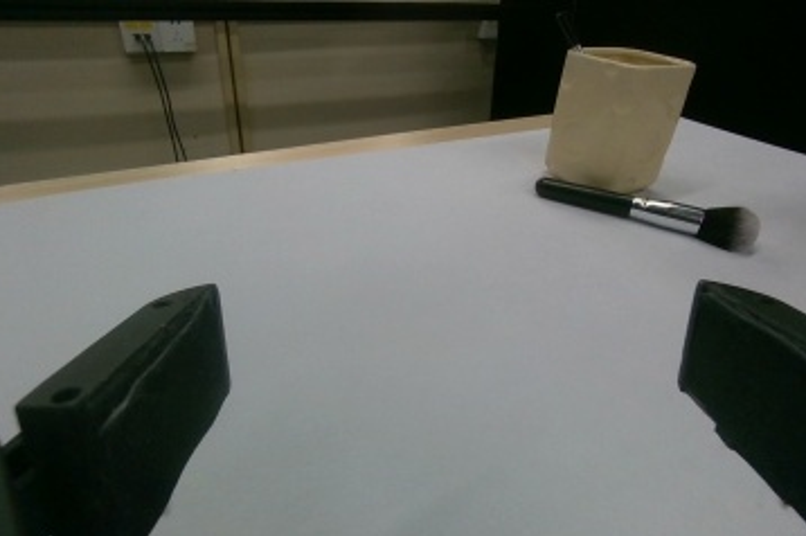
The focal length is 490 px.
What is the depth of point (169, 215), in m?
0.351
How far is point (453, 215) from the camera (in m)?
0.379
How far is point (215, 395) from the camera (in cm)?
8.7
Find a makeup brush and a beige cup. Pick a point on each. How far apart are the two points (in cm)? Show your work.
Makeup brush: at (726, 226), depth ≈ 35.3 cm
Beige cup: at (624, 84), depth ≈ 36.8 cm
Difference in the image plane ≈ 12.8 cm
Depth difference = 36.8 - 35.3 = 1.5 cm
Total distance = √(difference in the image plane² + depth difference²) = √(12.8² + 1.5²) = 12.9 cm
